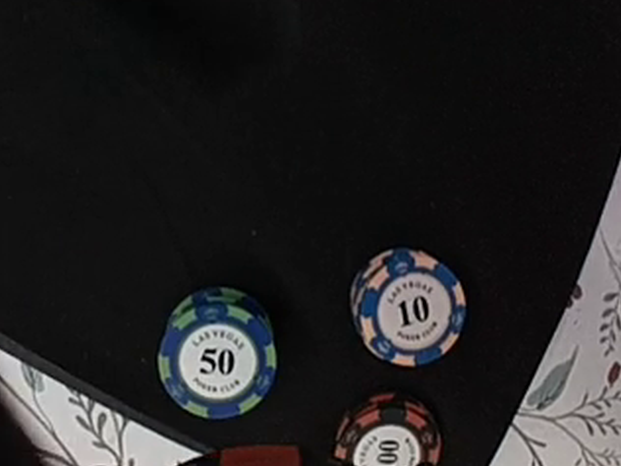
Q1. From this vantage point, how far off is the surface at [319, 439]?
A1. about 25.2 cm

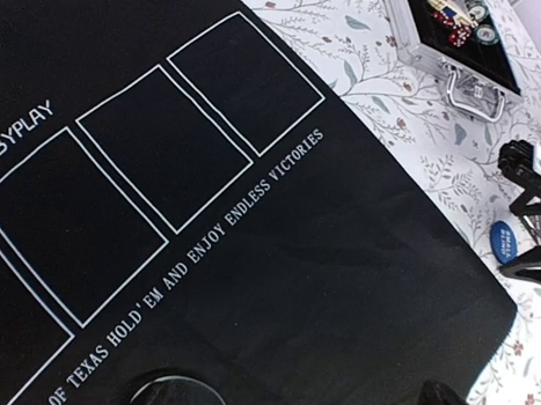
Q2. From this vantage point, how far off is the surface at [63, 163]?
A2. about 20.9 cm

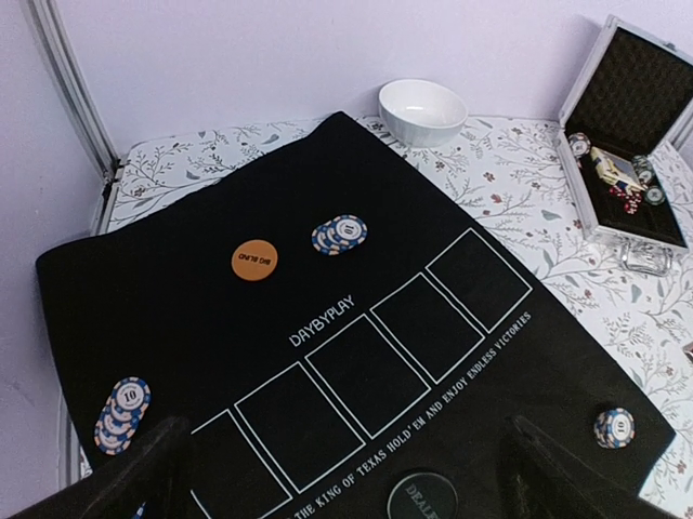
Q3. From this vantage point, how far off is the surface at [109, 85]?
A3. about 39.0 cm

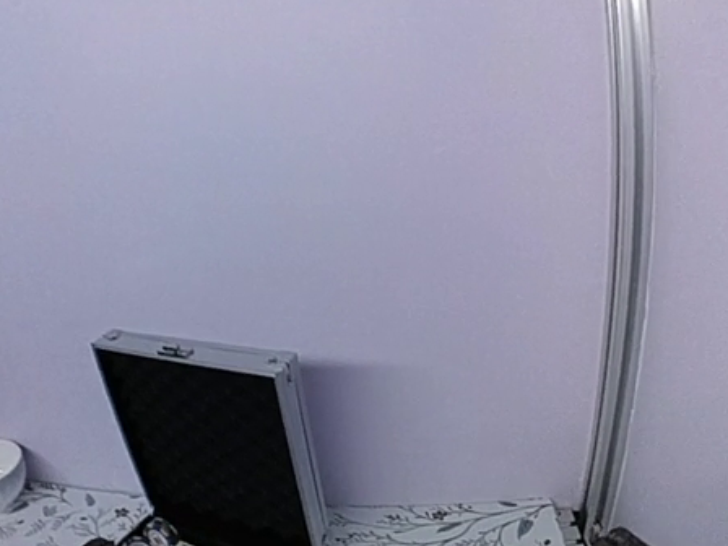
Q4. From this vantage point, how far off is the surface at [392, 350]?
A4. about 52.3 cm

